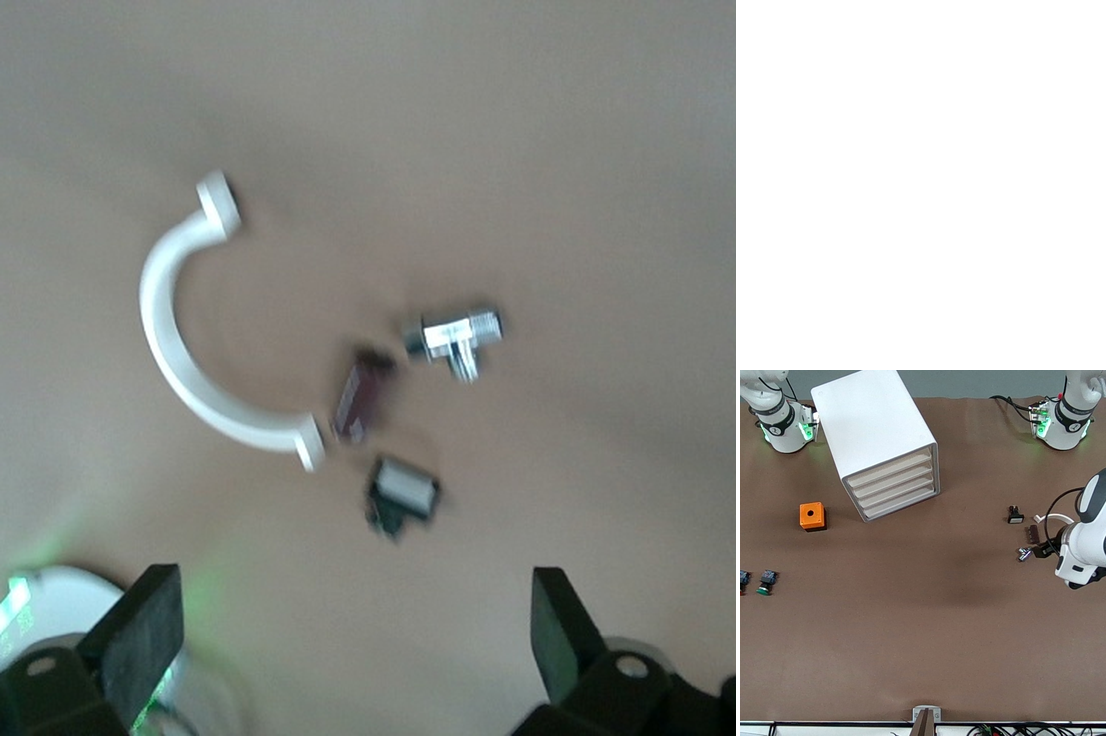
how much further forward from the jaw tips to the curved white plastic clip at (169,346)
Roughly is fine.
~257 mm
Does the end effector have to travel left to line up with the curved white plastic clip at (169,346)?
yes
